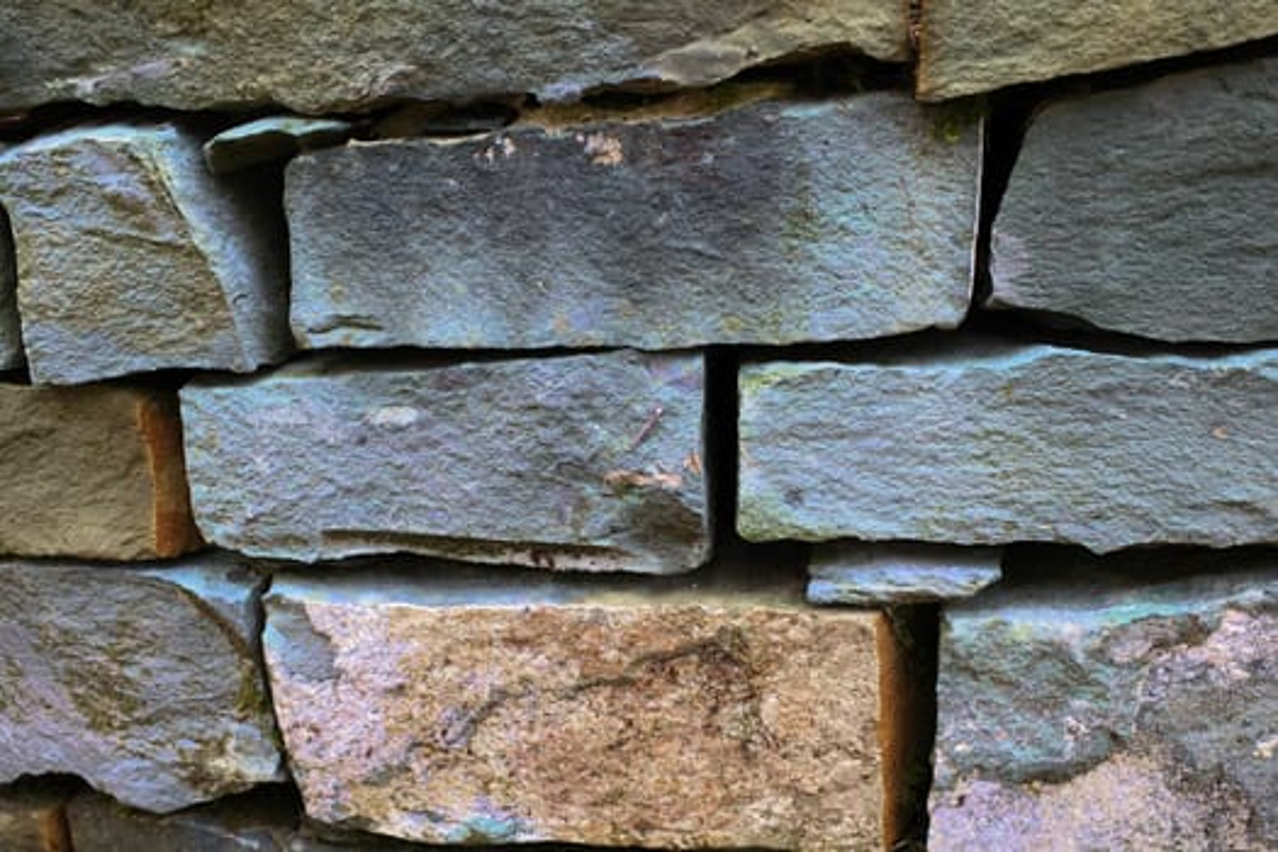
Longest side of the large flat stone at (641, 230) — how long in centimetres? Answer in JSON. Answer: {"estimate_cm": 37.0}
